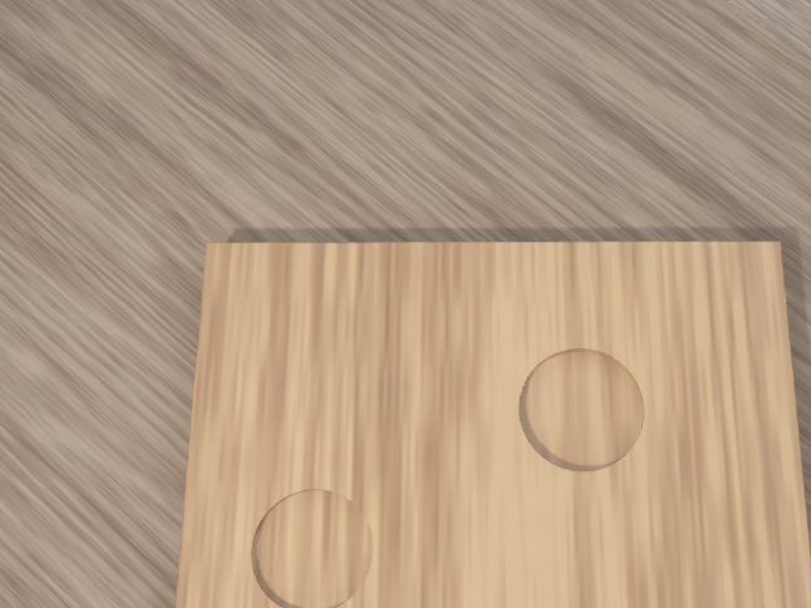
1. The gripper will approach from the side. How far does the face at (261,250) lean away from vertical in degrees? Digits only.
88
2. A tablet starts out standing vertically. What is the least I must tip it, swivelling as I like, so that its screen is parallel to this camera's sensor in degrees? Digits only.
71
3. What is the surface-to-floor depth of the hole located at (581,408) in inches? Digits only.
0.2
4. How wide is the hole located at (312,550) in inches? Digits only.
1.7
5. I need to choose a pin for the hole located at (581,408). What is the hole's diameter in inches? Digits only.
1.8
